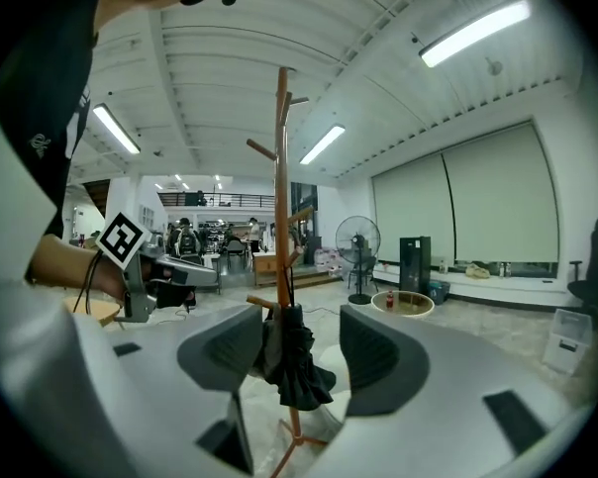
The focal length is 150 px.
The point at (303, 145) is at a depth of 263 centimeters.
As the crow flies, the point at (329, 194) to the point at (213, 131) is 388 centimeters.
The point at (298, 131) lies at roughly 218 centimeters from the camera.
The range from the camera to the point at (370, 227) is 229 centimeters.
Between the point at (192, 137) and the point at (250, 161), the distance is 141 centimeters.
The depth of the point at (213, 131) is 193 centimeters.
